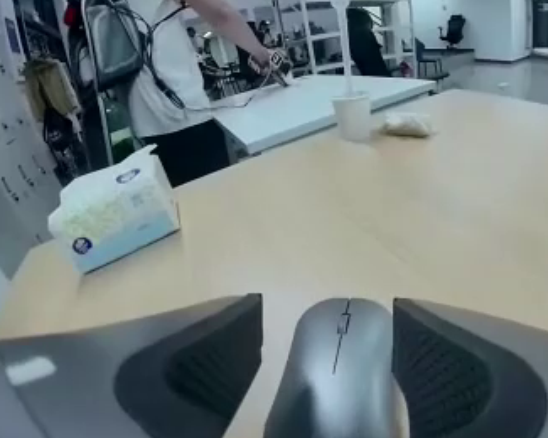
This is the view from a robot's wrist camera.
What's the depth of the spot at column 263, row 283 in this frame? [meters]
~0.212 m
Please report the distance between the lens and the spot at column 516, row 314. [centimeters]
~11.6 cm
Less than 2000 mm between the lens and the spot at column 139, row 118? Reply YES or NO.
YES
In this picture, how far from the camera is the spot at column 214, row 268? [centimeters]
~24.3 cm
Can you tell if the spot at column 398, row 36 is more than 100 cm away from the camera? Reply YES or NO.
YES
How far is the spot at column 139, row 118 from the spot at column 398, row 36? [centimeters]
~404.7 cm
